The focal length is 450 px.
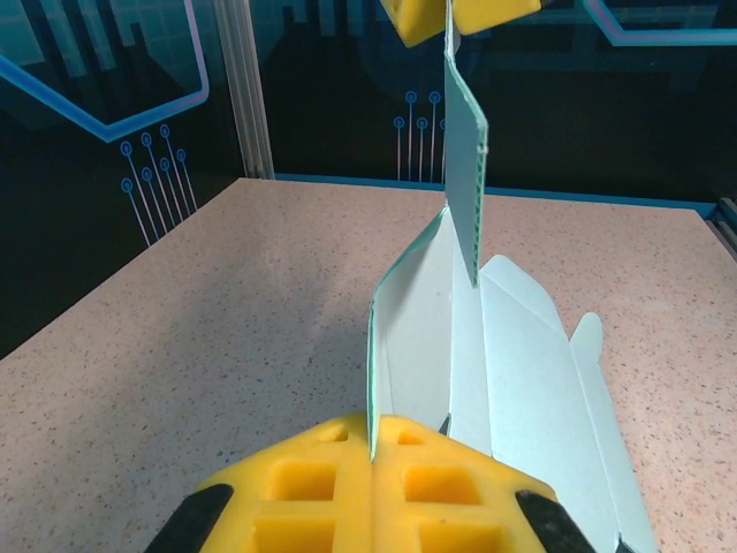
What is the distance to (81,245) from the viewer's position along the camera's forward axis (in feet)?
1.59

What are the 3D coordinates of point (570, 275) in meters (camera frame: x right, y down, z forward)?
(0.222, 0.000, 0.491)

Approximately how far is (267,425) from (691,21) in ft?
2.18

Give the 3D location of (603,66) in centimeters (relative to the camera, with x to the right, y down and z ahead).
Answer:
(31.4, -27.9, 59.1)

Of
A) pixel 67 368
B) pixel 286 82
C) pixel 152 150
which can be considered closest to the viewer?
pixel 67 368

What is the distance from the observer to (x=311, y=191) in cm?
71.8

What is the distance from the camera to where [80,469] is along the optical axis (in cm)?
31.5

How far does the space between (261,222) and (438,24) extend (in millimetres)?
428

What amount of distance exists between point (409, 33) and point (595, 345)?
0.30 meters

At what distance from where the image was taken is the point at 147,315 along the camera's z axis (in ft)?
1.52

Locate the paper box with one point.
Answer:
(461, 173)

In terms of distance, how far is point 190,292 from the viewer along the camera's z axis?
19.45 inches

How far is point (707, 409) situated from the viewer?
0.34 m

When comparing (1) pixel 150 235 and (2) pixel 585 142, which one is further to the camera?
(2) pixel 585 142

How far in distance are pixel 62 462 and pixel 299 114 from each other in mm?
597

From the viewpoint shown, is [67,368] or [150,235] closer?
[67,368]

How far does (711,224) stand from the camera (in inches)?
23.54

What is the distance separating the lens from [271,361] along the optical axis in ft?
1.31
